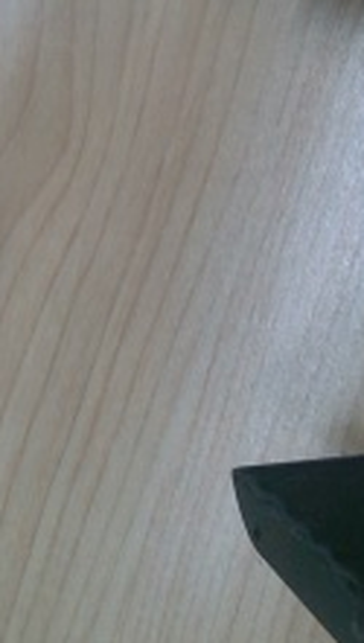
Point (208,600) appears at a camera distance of 12.2 cm.
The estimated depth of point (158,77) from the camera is 11.9 cm.
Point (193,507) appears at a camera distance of 12.2 cm.
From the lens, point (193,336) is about 11.9 cm away.
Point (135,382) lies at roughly 12.7 cm from the camera.
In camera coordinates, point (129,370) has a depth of 12.8 cm.
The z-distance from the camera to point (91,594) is 13.8 cm.
